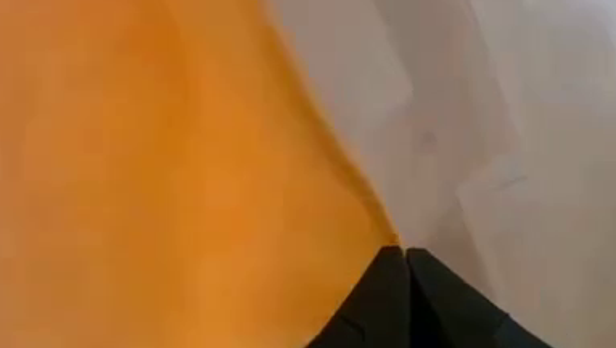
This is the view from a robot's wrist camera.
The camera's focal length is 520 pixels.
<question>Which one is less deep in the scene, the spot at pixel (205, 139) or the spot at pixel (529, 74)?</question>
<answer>the spot at pixel (205, 139)</answer>
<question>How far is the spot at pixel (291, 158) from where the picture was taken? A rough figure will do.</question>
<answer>~0.20 m</answer>
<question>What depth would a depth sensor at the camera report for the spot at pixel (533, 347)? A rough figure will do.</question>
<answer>~0.06 m</answer>
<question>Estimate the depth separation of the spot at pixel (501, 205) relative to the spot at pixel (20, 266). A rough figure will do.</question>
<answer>~0.09 m</answer>
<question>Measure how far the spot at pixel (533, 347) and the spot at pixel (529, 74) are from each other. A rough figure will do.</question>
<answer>~0.22 m</answer>
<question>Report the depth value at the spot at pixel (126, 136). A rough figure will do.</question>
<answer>~0.18 m</answer>
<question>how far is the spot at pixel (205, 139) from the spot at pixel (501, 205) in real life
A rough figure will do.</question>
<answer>~0.15 m</answer>
